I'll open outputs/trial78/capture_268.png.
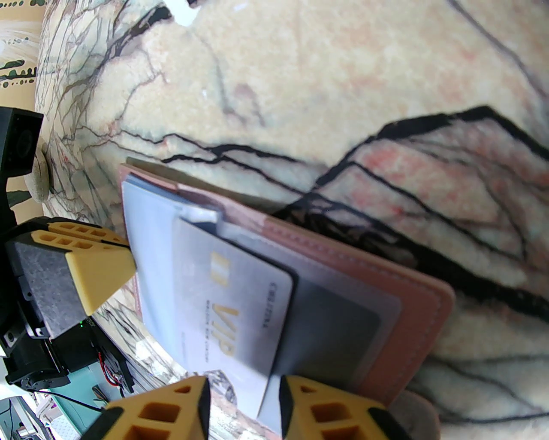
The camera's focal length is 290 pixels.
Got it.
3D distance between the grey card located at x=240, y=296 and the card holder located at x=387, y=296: 4.8cm
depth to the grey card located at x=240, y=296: 9.4cm
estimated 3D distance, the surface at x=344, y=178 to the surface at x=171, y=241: 7.3cm
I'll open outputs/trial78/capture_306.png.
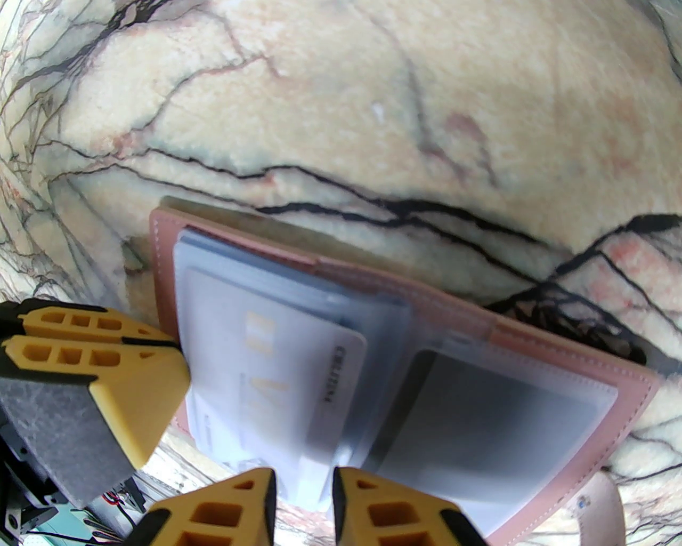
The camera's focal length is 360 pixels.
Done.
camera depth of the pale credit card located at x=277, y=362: 9.3cm
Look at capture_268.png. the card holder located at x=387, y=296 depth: 6.3cm
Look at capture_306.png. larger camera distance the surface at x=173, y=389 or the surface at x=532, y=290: the surface at x=173, y=389
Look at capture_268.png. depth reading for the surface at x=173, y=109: 11.0cm
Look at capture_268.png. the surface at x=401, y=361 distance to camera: 6.3cm
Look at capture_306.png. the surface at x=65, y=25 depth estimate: 10.2cm
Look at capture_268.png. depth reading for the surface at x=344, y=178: 7.1cm
